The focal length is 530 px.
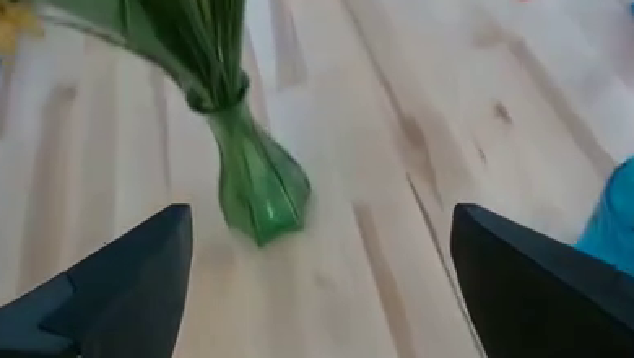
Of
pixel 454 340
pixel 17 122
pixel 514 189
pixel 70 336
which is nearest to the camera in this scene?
pixel 70 336

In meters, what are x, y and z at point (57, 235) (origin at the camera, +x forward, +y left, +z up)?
(0.411, 0.207, -0.045)

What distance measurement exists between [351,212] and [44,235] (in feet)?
0.807

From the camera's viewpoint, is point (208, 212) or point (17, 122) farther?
point (17, 122)

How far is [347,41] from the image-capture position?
1.565 ft

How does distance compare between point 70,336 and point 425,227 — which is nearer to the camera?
point 70,336

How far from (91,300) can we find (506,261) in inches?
2.56

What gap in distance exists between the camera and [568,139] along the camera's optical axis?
1.264 feet

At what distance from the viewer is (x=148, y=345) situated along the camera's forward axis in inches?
3.10

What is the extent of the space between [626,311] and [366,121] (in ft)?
1.180

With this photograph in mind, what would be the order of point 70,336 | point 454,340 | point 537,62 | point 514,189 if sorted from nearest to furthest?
point 70,336 → point 454,340 → point 514,189 → point 537,62

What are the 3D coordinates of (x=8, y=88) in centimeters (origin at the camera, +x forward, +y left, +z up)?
(52.5, 32.2, 9.4)

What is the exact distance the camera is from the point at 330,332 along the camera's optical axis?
0.337m

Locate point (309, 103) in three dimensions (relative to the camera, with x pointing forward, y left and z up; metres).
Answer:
(0.443, 0.007, 0.064)

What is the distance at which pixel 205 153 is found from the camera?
0.431 m

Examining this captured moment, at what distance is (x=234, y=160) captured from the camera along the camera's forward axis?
0.324 m

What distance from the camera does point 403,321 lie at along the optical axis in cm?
33.4

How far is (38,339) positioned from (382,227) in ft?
1.059

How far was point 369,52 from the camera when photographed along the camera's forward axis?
1.523 ft

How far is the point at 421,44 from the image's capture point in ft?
1.505

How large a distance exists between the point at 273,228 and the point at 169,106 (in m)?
0.176

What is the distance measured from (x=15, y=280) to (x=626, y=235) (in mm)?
403

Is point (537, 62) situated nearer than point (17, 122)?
Yes
